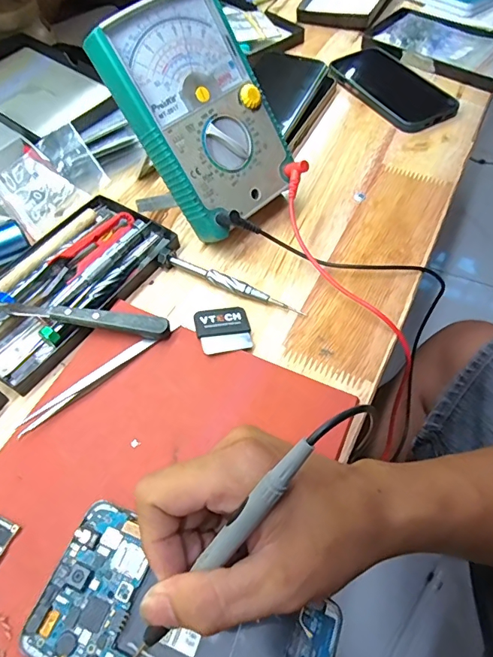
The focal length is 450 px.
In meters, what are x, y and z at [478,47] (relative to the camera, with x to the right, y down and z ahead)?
(0.279, -0.338, 0.537)

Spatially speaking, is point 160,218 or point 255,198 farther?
point 160,218

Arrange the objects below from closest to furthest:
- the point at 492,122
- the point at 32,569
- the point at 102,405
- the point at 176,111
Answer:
1. the point at 32,569
2. the point at 102,405
3. the point at 176,111
4. the point at 492,122

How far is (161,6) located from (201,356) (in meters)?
0.25

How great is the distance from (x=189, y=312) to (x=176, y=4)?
22.6 cm

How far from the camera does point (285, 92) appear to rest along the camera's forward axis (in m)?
0.53

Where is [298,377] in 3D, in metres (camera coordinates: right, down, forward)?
(0.035, 0.033, 0.303)

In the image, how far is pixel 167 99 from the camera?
33.1cm

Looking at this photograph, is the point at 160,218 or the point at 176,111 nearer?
the point at 176,111

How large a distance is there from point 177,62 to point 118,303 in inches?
7.32

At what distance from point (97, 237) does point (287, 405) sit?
0.22 m

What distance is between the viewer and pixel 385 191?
1.355ft

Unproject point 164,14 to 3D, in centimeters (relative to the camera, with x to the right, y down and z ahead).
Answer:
(-6.0, -22.8, 32.3)

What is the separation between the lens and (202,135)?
343mm

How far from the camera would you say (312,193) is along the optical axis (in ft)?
1.37

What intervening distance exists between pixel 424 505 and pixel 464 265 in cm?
127.7

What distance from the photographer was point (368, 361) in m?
0.32

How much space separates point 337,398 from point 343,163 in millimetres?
259

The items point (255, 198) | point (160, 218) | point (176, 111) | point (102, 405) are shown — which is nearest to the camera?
point (102, 405)

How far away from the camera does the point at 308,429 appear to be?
0.924 feet

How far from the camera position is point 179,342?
32.3 centimetres

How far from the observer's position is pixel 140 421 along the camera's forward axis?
0.954 feet

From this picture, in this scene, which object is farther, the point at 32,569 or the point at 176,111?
the point at 176,111
